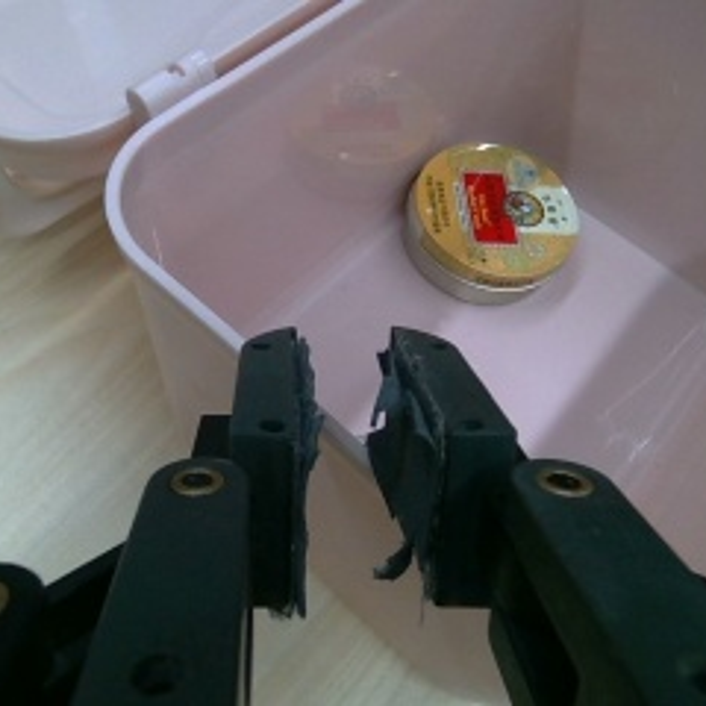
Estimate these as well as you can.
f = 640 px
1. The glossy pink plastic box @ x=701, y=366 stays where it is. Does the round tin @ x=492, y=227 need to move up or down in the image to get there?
down
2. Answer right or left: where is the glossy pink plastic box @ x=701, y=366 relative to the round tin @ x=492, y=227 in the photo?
right
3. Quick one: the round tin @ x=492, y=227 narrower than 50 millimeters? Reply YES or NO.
NO
